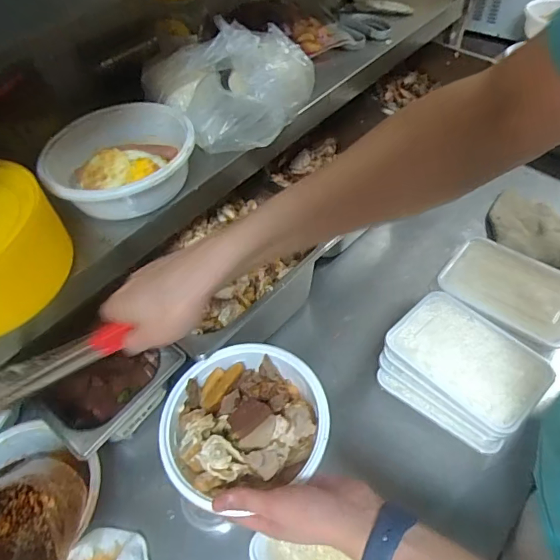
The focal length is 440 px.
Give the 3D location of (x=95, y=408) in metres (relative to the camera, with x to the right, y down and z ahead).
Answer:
(-0.238, 0.167, 0.566)

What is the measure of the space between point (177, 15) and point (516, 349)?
0.620m

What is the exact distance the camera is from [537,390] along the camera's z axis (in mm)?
477

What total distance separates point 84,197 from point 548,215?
2.411 feet

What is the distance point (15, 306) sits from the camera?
43.4cm

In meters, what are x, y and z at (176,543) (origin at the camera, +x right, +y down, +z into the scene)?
(-0.119, 0.303, 0.501)

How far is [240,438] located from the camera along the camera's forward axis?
0.430 m

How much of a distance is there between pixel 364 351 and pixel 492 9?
1104mm

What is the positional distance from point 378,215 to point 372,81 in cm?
47.0

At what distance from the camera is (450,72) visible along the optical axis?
0.892 m

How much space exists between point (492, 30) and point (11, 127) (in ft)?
4.233

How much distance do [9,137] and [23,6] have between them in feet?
0.535

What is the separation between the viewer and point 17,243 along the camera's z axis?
42.4 centimetres

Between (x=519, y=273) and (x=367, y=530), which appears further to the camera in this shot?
(x=519, y=273)

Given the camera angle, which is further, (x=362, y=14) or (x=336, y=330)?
(x=362, y=14)

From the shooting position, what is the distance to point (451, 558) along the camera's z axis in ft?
1.044

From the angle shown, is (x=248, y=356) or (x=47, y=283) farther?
(x=248, y=356)

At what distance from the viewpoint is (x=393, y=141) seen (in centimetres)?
31.1

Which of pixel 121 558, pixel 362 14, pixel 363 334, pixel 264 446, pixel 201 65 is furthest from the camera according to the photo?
pixel 362 14

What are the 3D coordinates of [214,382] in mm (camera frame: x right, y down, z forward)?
(-74, 115, 494)

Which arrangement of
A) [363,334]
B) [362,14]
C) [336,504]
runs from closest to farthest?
[336,504]
[363,334]
[362,14]

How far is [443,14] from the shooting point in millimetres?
799

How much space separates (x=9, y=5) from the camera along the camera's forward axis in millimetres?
524
